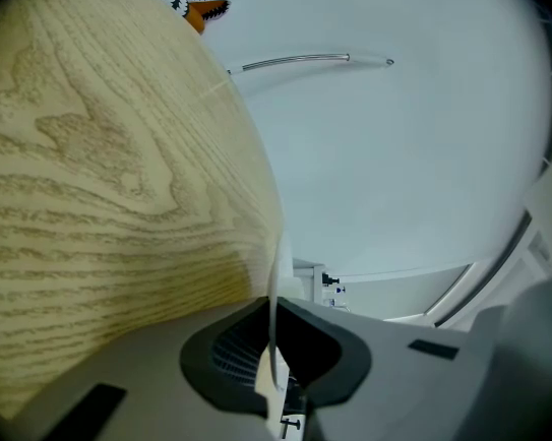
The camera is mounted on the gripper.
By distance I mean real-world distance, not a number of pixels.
The distance separating the point at x=323, y=237 and the point at x=348, y=137 is roughly 50 cm.
From where the picture was taken, the point at x=211, y=287 is about 9 cm away.
The camera's distance to the point at x=323, y=237 comes out to 80 cm.
Measured from the camera, the point at x=159, y=215 is 6 cm away.
From where the picture was taken, the point at x=154, y=305 is about 5 cm away.
Out of the point at x=348, y=137 and the point at x=271, y=221, the one further from the camera is the point at x=348, y=137.
The point at x=271, y=221 and the point at x=159, y=215 are 21 cm apart.
The point at x=195, y=290 has a depth from the camera of 8 cm.
